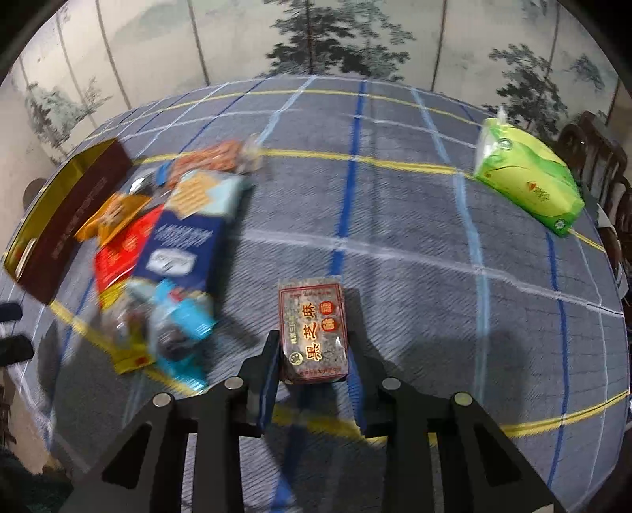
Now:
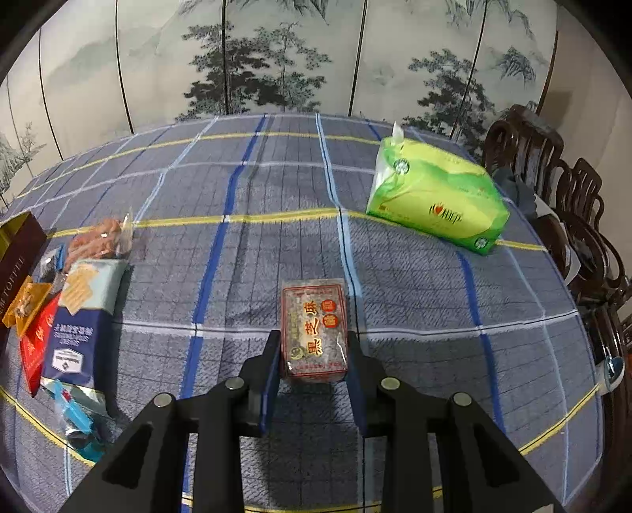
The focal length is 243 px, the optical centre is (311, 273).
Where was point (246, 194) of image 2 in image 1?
[370, 142]
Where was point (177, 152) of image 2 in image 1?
[282, 99]
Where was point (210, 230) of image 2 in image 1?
[340, 165]
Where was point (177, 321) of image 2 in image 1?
[318, 233]
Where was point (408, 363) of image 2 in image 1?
[512, 303]
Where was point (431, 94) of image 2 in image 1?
[509, 85]
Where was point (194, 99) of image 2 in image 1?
[277, 60]
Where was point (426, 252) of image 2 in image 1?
[521, 219]
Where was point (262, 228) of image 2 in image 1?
[390, 171]
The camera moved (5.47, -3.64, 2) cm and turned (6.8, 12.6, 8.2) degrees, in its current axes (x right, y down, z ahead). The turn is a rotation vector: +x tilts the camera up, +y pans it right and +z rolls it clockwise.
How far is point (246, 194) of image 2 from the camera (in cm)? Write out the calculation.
Match in image 1: (370, 142)
Lens distortion: too large to triangulate
Depth ~ 22.7 cm
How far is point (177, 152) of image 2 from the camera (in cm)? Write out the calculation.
Match in image 1: (282, 99)
Lens distortion: too large to triangulate
Depth ~ 29.6 cm
